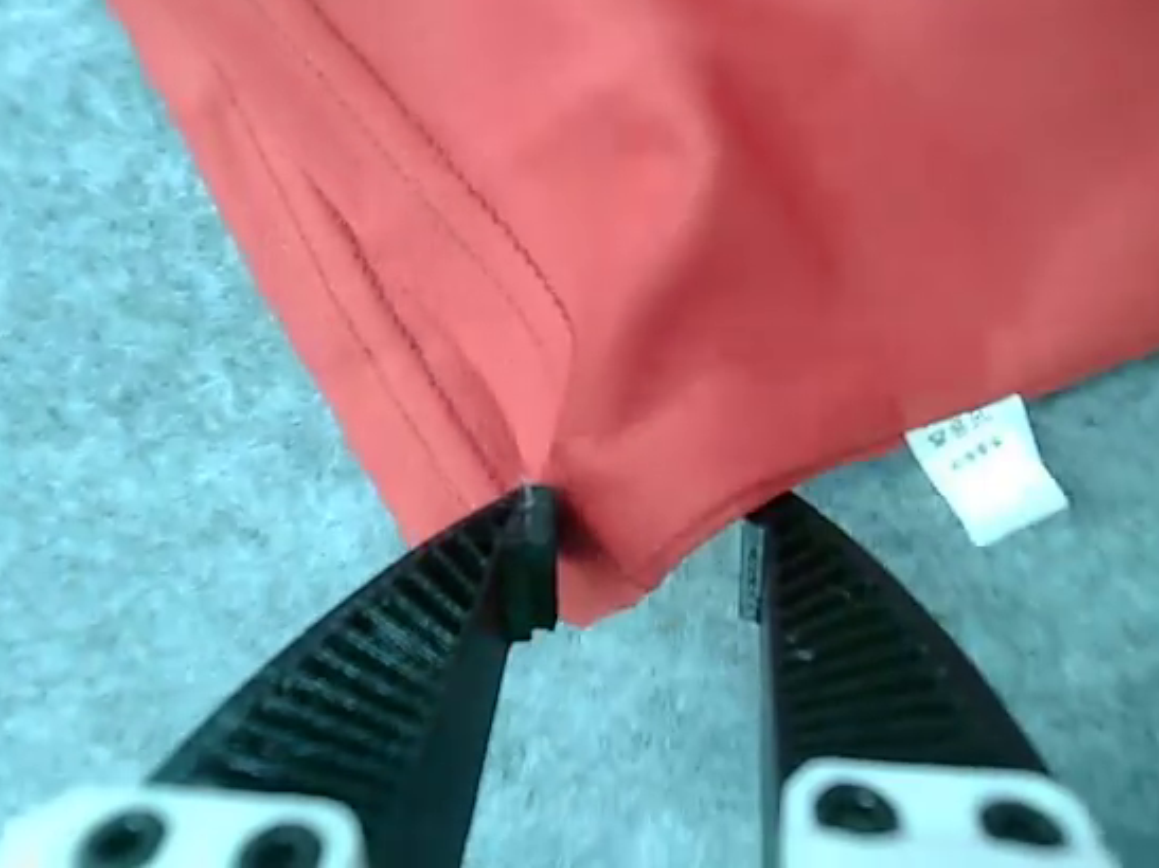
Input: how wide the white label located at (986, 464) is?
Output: approx. 1.5 centimeters
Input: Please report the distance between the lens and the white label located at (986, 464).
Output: approx. 14.0 centimeters
